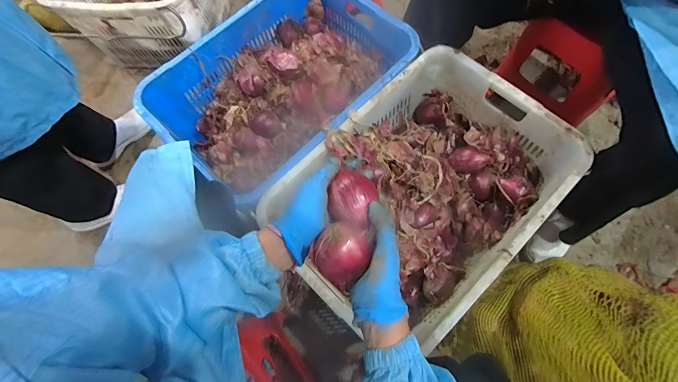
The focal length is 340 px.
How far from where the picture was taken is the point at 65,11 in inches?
37.77

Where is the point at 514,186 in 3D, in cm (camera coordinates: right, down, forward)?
(40.3, -1.0, 76.4)

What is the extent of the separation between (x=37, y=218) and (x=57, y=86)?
2.054 feet

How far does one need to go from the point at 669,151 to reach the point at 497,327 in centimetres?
42.3

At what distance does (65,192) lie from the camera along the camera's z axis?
0.789 meters

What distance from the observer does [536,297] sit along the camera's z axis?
0.620 meters

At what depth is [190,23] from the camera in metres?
1.003

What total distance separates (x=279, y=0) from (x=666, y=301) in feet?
3.374

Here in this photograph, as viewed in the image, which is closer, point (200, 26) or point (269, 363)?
point (269, 363)

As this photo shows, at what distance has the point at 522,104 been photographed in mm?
730

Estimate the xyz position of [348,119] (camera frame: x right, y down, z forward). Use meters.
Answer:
(0.021, -0.155, 0.736)

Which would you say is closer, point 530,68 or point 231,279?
point 231,279

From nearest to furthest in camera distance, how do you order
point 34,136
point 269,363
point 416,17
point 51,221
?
point 269,363 → point 34,136 → point 416,17 → point 51,221

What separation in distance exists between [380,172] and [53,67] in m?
0.667

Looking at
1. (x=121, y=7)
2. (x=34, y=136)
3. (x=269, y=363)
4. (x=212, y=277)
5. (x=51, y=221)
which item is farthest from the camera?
(x=51, y=221)

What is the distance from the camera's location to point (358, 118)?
74.3 cm

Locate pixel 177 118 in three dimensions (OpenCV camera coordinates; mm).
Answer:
(-434, -194, 931)

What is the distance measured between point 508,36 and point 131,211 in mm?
1242

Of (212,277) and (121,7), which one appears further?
(121,7)

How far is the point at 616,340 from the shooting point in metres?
0.501

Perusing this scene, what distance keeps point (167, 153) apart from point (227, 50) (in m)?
0.454

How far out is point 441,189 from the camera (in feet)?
2.714

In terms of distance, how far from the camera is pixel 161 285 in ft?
1.226
